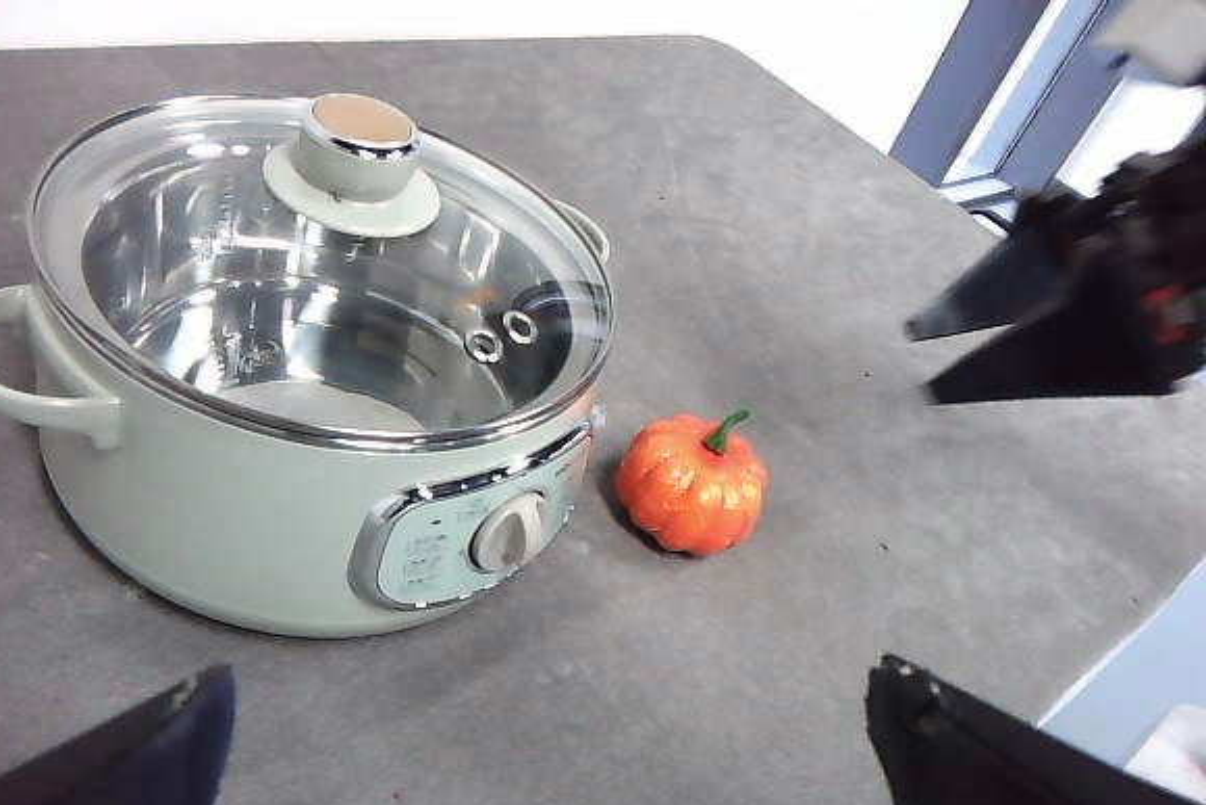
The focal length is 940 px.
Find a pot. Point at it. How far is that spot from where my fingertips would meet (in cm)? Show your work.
Where the fingertips would meet: at (555, 691), depth ~ 13.3 cm
Pot: at (248, 518), depth ~ 35.5 cm
Forward = object depth - fingertip depth = 35.5 - 13.3 = 22.2 cm
Right of the fingertips ~ -11.5 cm
Down from the fingertips ~ -2.0 cm
Distance = sqrt(forward**2 + right**2 + down**2) = sqrt(22.2**2 + (-11.5)**2 + (-2.0)**2) = 25.1 cm
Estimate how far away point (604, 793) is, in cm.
42.1
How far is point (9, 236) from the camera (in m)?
0.566
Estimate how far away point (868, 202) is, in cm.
94.1
